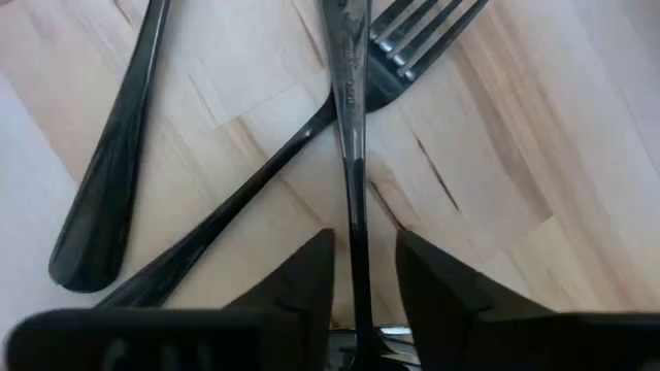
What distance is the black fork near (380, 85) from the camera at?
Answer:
98 millimeters
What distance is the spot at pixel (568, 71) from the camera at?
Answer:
118 millimeters
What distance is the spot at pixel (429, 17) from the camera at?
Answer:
104 millimeters
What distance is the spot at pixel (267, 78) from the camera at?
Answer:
103 millimeters
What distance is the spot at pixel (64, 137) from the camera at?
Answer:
96 millimeters
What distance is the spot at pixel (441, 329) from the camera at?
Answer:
70 millimeters
